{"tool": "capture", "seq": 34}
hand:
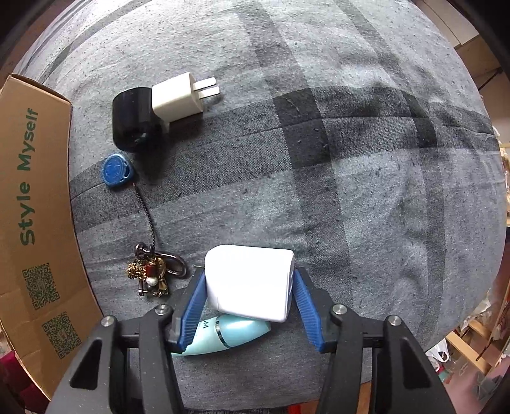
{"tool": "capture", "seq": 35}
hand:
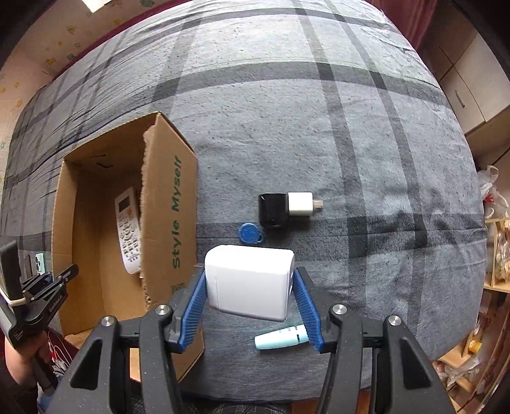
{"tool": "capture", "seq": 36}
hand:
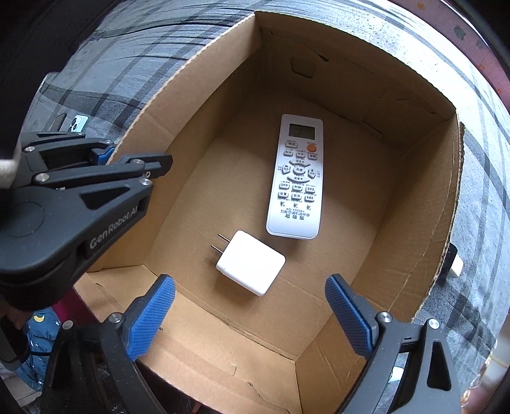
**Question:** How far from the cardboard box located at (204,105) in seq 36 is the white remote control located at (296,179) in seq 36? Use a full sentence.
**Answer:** As the crow flies, the white remote control located at (296,179) in seq 36 to the cardboard box located at (204,105) in seq 36 is 0.111 meters.

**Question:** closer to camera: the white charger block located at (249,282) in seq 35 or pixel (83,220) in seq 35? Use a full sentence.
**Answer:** Measured from the camera, the closer of the white charger block located at (249,282) in seq 35 and pixel (83,220) in seq 35 is the white charger block located at (249,282) in seq 35.

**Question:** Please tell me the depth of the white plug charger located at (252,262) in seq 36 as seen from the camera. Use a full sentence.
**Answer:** The distance from the camera to the white plug charger located at (252,262) in seq 36 comes out to 0.169 meters.

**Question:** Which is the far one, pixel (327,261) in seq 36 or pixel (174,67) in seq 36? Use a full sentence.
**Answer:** When pixel (327,261) in seq 36 and pixel (174,67) in seq 36 are compared by camera distance, the farther is pixel (174,67) in seq 36.

